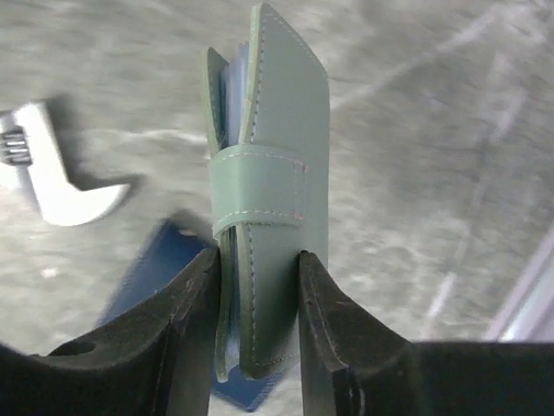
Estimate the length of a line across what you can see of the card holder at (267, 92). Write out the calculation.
Actual span ≈ 10.4 cm
Opposite edges: (263, 4), (278, 370)
Apparent span = √((278 − 263)² + (370 − 4)²) = 366 px
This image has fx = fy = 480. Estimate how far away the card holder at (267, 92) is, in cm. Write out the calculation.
Distance from the camera = focal length × actual span / apparent span = 480 × 10.4 / 366 = 13.6 cm
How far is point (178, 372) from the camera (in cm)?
7.8
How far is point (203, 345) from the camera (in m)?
0.10
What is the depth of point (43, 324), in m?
0.29
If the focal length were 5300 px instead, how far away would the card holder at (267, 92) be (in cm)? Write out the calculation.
Distance from the camera = focal length × actual span / apparent span = 5300 × 10.4 / 366 = 150.6 cm
